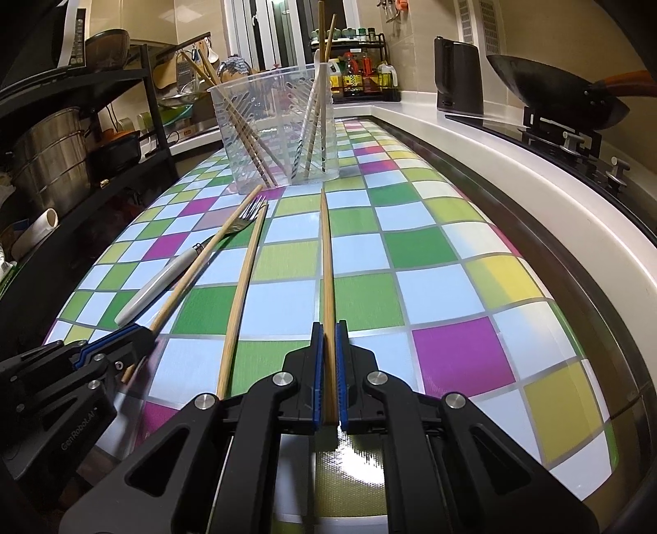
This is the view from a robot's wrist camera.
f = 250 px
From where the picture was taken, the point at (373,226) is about 20.9cm away.
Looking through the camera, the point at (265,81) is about 22.7cm away.
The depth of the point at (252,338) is 13.7cm.
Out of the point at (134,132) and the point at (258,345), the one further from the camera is the point at (134,132).
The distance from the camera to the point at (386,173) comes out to 30.0cm.
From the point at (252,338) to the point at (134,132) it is 94.3cm.
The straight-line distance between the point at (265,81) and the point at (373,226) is 21.4cm.
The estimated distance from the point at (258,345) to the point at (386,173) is 26.1cm.
